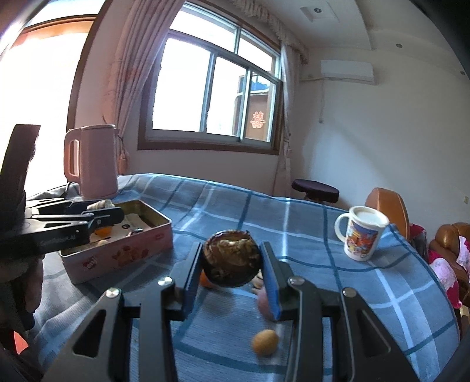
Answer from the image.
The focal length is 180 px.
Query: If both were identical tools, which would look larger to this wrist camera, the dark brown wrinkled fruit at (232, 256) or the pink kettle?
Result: the dark brown wrinkled fruit
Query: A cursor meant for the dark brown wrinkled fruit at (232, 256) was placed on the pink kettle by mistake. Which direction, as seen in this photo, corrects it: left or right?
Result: right
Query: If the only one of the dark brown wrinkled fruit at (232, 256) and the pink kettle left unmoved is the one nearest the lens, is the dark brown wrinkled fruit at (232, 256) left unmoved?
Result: yes
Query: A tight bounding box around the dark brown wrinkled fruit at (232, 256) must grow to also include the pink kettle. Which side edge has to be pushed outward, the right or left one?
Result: left
